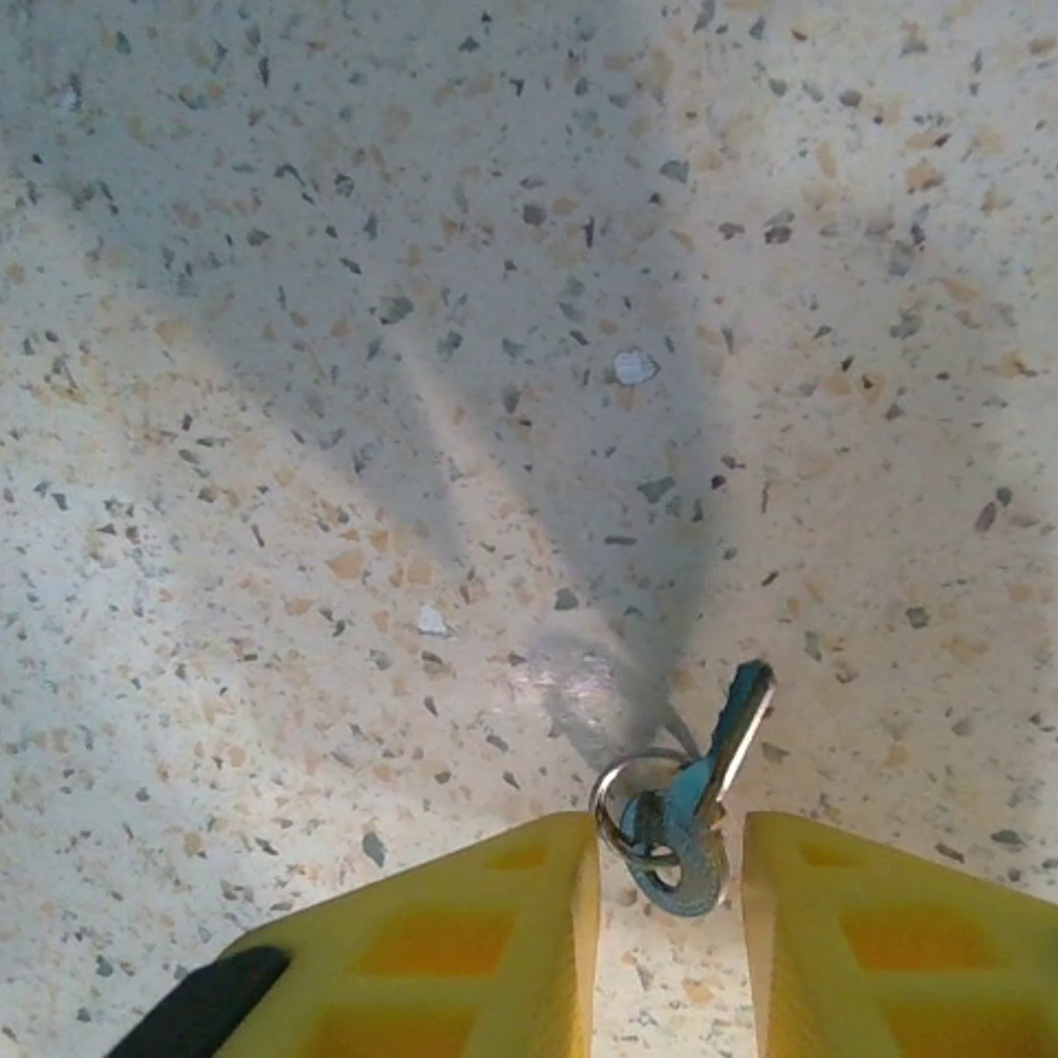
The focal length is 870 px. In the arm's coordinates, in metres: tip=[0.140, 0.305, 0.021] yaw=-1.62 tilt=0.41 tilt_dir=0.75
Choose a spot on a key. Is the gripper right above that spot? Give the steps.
Key: pixel (704, 772)
Going straight down, the gripper lands at: (691, 821)
Offset right in the picture: about 0.001 m
Offset up in the picture: about 0.006 m
Picture right, in the arm's axes = (cos(yaw), sin(yaw)) = (cos(-1.62), sin(-1.62)) = (-0.049, -0.999)
Picture up, in the arm's axes = (-sin(yaw), cos(yaw)) = (0.999, -0.049)
Move = offset right * picture right + offset up * picture up = 0.001 * (-0.049, -0.999) + 0.006 * (0.999, -0.049) = (0.006, -0.001) m
Target = tip + move = (0.140, 0.305) + (0.006, -0.001) = (0.146, 0.304) m
Distance to move = sqrt(0.006^2 + (-0.001)^2) = 0.006 m
Lined up (within 0.02 m)? 0.006 < 0.02, so yes
